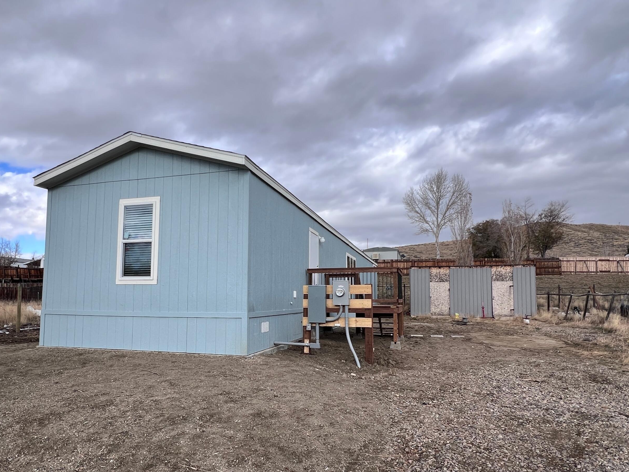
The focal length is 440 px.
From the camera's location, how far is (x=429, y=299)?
17906 mm

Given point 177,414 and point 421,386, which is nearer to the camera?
point 177,414

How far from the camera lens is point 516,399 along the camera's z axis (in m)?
5.10

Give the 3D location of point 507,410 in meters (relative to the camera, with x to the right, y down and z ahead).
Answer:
(2.06, 1.85, 4.66)

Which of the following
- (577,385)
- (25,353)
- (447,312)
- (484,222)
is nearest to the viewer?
(577,385)

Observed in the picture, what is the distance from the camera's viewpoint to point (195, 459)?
10.4ft

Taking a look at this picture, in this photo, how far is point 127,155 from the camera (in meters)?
7.43

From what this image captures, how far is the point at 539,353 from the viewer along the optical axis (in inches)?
337

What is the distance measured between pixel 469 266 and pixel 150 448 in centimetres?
1606

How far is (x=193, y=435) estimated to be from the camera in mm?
3545

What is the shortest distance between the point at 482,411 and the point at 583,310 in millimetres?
14615

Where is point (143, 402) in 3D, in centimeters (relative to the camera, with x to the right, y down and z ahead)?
(-157, 153, 421)

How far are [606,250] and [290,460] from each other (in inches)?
2101

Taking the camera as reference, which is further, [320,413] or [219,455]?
[320,413]

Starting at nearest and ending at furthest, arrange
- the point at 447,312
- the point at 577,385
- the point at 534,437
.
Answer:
the point at 534,437 < the point at 577,385 < the point at 447,312

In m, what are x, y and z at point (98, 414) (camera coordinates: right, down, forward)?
(-1.84, 1.52, 3.91)

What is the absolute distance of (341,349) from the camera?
27.2ft

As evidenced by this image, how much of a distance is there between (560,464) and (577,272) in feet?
104

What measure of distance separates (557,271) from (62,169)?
1228 inches

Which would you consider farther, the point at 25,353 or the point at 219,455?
the point at 25,353

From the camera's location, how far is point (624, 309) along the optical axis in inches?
526

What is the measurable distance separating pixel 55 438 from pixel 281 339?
182 inches

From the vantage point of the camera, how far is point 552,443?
3.68m
